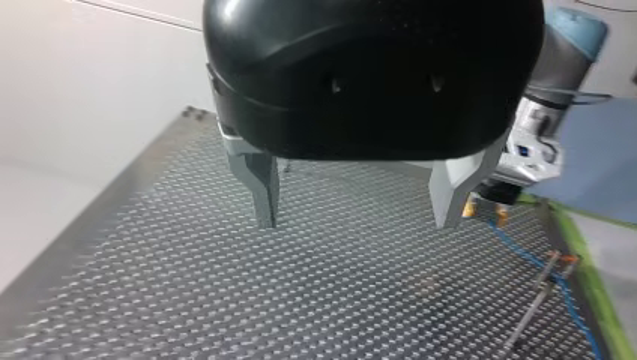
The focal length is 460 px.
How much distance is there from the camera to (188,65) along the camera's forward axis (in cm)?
144.6

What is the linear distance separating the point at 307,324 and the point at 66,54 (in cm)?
137.0

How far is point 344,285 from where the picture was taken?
0.656 meters

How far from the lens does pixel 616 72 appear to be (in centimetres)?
145.5

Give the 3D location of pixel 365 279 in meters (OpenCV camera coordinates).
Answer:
(0.062, 0.127, 0.675)

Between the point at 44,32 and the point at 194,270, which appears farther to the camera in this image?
the point at 44,32

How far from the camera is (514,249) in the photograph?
82.2 cm

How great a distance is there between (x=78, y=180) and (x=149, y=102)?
50.1 cm

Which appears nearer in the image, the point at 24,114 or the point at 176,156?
the point at 176,156

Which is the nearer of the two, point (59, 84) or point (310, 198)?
point (310, 198)

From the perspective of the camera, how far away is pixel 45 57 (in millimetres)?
1507

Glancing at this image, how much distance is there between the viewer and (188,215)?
2.322 feet

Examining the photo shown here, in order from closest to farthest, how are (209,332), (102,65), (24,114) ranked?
(209,332)
(102,65)
(24,114)

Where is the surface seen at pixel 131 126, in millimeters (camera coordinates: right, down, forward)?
(-674, -237, 1607)

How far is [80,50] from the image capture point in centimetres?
147.5

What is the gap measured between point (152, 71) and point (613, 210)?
1.354 meters

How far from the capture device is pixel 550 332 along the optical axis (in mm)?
667

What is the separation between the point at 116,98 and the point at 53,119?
28.8 cm

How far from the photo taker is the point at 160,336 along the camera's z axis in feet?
1.724

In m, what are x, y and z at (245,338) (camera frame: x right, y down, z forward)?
(-0.093, 0.173, 0.547)

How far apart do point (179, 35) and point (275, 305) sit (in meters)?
1.086

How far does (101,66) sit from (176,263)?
1139mm

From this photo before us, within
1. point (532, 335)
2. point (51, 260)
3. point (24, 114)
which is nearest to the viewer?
point (51, 260)
